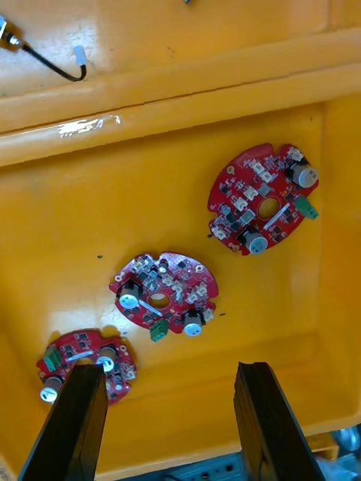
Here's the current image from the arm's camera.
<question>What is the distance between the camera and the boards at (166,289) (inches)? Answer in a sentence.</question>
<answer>The z-distance from the camera to the boards at (166,289) is 10.1in.</answer>
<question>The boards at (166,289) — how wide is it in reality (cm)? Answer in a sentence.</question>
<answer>The width of the boards at (166,289) is 8.8cm.</answer>
